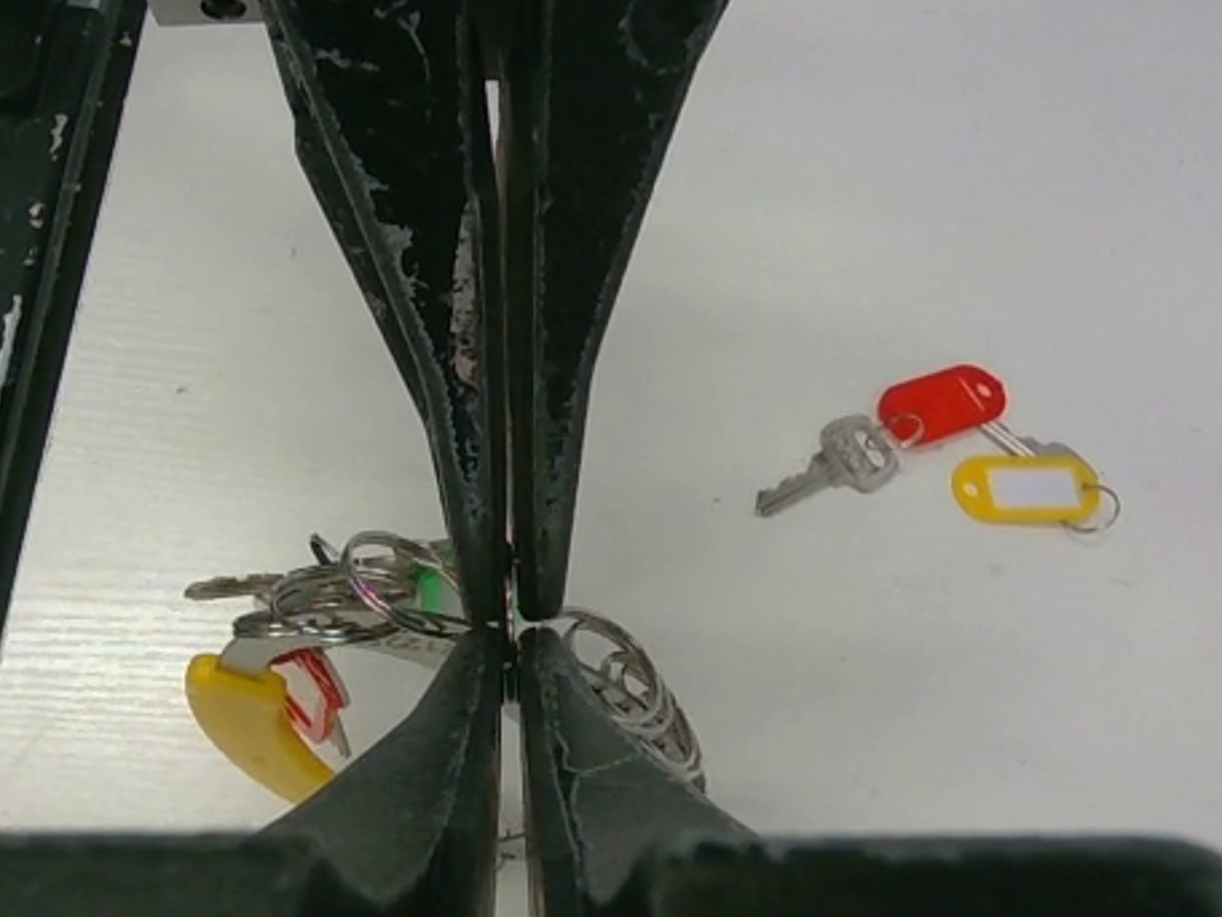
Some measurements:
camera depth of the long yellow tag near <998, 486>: 32.9 centimetres
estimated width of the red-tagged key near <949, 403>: 2.2 centimetres
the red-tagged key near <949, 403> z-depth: 33.8 centimetres
